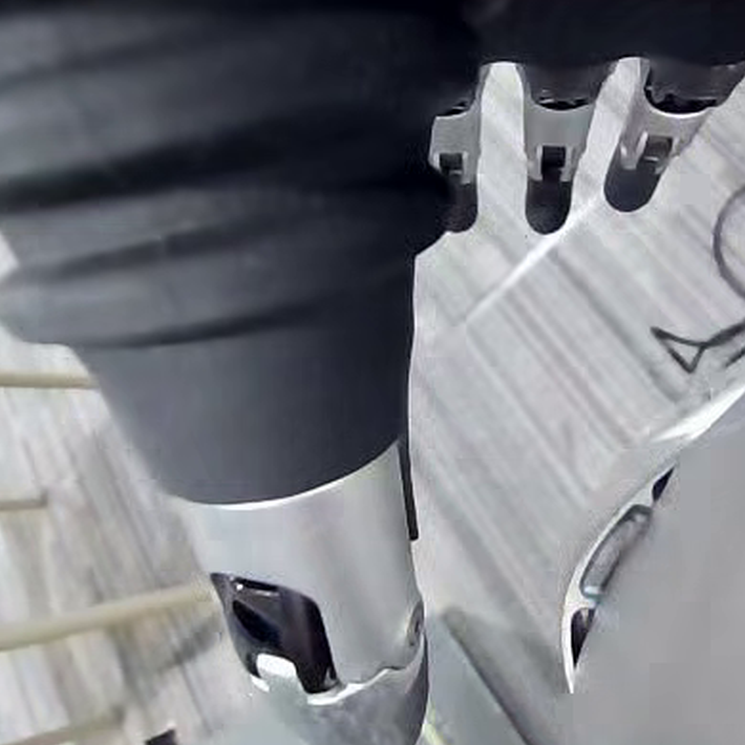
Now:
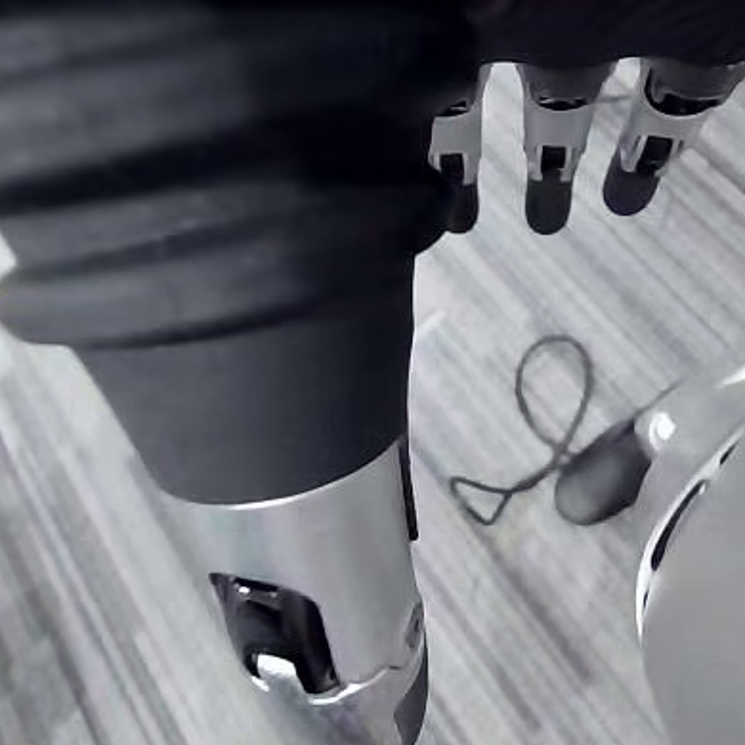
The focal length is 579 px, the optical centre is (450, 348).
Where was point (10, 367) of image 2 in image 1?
hidden
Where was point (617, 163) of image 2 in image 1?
on the gripper
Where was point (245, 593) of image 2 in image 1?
on the gripper
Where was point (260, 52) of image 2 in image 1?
on the gripper
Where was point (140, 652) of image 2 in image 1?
hidden
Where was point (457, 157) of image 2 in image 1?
on the gripper
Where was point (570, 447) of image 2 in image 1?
out of view
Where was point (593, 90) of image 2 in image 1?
on the gripper
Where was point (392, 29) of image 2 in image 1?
on the gripper
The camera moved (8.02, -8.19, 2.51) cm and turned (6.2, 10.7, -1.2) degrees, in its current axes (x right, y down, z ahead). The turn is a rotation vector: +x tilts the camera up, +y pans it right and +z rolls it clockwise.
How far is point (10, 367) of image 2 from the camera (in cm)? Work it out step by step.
Match in image 1: hidden, so can't triangulate
Depth by eye ~ 85.6 cm
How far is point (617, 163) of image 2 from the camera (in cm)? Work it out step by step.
Match in image 1: it moves with the camera, so can't triangulate
Depth by eye ~ 16.5 cm
